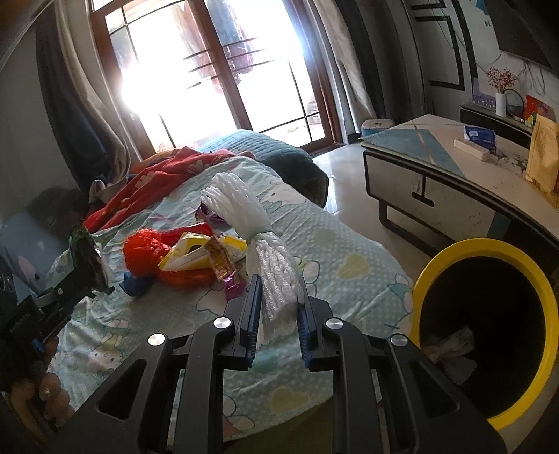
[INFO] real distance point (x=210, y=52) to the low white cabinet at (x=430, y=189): 1739 mm
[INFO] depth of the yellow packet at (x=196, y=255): 241 mm
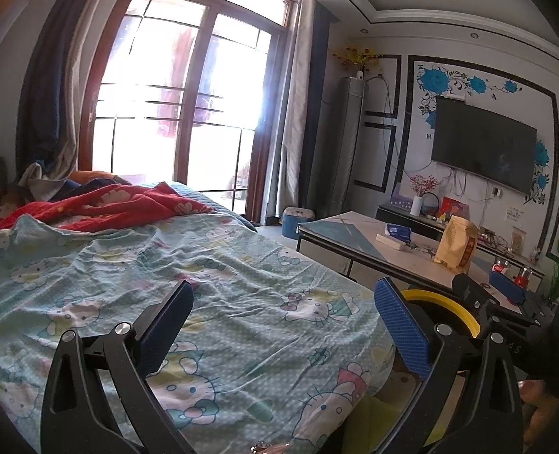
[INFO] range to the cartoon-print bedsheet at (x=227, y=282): 355 mm
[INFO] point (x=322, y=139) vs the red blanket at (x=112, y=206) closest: the red blanket at (x=112, y=206)
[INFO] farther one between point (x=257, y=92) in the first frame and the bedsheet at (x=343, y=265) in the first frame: point (x=257, y=92) in the first frame
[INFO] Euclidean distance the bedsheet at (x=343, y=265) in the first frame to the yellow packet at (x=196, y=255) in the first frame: 166 mm
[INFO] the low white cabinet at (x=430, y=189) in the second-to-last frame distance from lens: 597 mm
